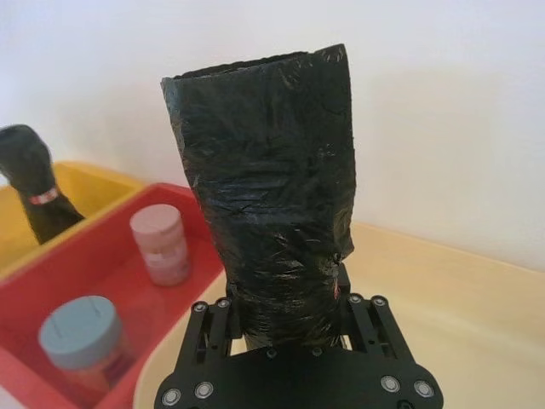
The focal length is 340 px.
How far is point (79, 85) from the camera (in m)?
0.418
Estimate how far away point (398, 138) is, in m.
0.279
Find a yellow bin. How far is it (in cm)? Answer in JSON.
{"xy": [95, 189], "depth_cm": 46.9}
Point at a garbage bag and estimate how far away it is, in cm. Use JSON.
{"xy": [261, 127], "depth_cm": 8.6}
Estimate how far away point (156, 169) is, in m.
0.439
